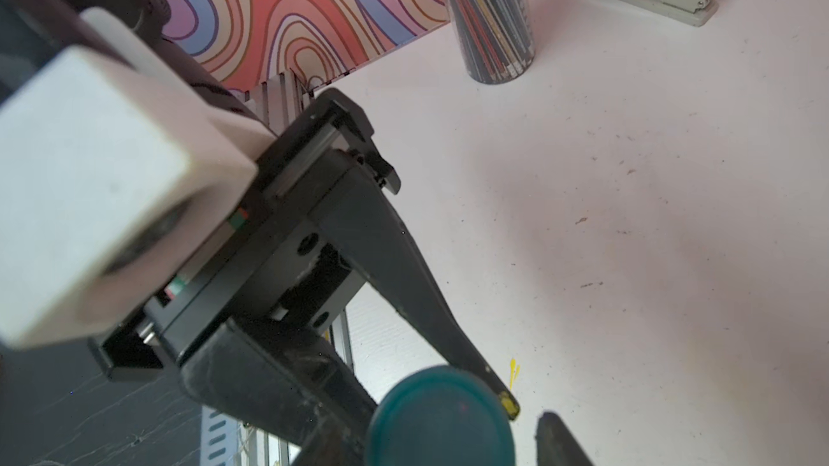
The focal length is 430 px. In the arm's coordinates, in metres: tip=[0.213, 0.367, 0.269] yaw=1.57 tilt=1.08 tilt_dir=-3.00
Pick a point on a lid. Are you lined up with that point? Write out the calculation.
Lid: at (440, 465)
Going straight down, the gripper lands at: (444, 438)
Offset right in the picture ≈ -0.002 m
Offset up in the picture ≈ -0.004 m
Picture right, in the arm's axes = (cos(yaw), sin(yaw)) = (cos(1.57), sin(1.57)) = (0.001, 1.000)
Picture up, in the arm's axes = (-sin(yaw), cos(yaw)) = (-1.000, 0.001)
Move = offset right · picture right + offset up · picture up = -0.002 · (0.001, 1.000) + (-0.004) · (-1.000, 0.001) = (0.004, -0.002) m
Goal = tip + move = (0.213, 0.367) + (0.004, -0.002) = (0.217, 0.365) m
Length of the move = √(0.004² + (-0.002)²) = 0.004 m
Lined up (within 0.02 m)? 0.004 < 0.02, so yes
